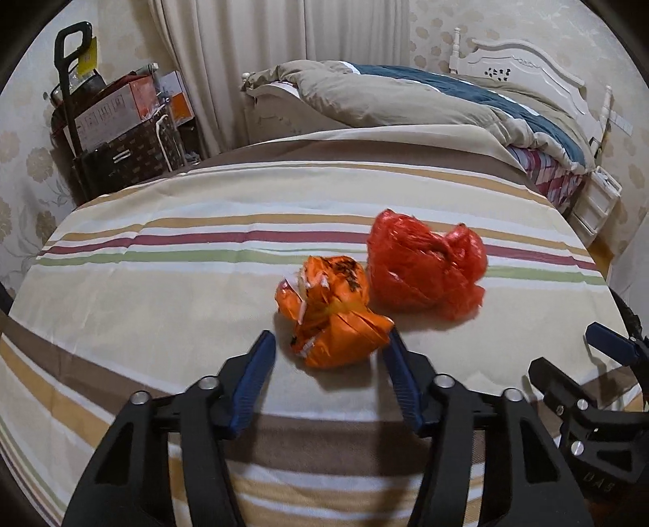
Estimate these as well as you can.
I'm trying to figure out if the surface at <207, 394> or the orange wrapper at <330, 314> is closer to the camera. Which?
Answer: the surface at <207, 394>
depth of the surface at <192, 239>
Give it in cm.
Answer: 18.2 cm
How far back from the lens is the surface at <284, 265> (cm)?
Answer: 16.1 cm
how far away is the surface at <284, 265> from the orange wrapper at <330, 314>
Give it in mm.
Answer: 71 mm
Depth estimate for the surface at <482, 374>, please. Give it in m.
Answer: 0.109 m
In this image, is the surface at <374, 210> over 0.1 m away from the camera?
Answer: yes
